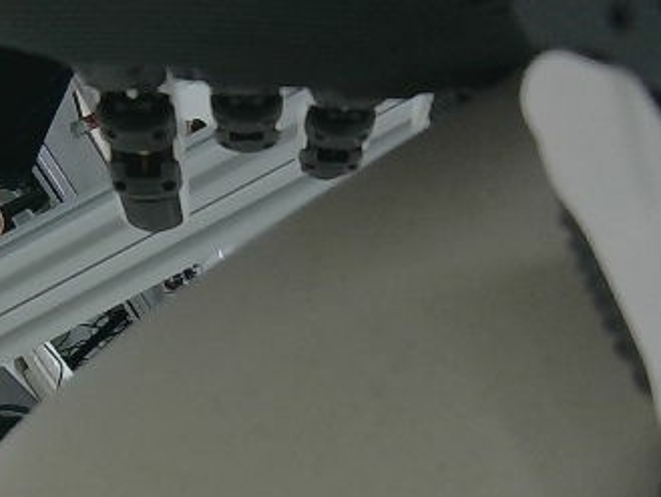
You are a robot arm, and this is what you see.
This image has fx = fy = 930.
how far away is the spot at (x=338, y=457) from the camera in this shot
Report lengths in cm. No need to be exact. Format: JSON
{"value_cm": 11}
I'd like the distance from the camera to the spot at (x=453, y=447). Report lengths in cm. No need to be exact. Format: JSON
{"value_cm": 11}
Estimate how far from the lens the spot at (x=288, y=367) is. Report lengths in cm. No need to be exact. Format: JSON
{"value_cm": 11}
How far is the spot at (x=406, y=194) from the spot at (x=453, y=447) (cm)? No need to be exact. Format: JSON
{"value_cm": 3}
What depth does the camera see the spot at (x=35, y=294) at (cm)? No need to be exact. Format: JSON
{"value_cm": 51}
